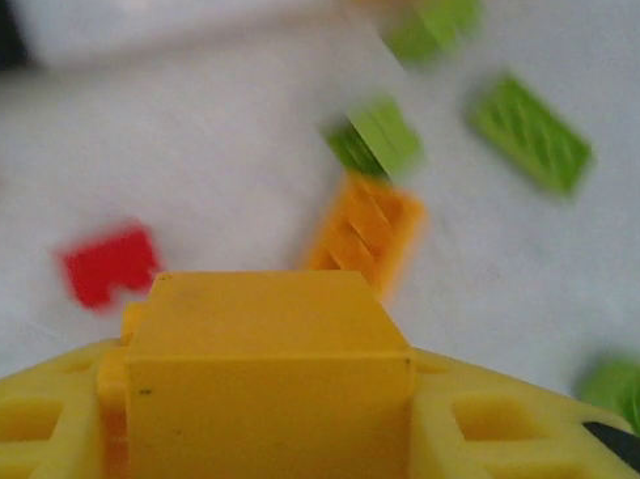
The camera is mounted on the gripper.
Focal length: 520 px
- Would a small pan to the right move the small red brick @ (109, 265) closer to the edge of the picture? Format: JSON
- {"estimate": "yes"}
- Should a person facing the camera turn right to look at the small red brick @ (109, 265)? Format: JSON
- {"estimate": "yes"}
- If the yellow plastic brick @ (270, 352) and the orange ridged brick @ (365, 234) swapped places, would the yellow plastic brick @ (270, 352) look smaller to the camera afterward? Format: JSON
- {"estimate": "yes"}
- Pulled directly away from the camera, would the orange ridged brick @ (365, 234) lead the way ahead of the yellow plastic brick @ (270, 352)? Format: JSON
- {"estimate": "yes"}
